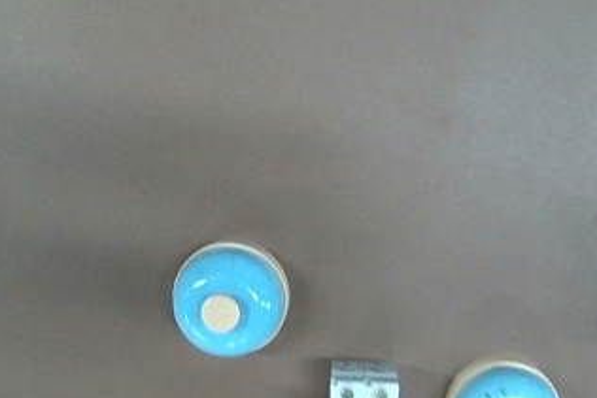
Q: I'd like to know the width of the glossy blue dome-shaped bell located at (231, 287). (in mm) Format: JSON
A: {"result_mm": 60}
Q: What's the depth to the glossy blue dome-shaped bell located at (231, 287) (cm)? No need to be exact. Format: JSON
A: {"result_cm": 38}
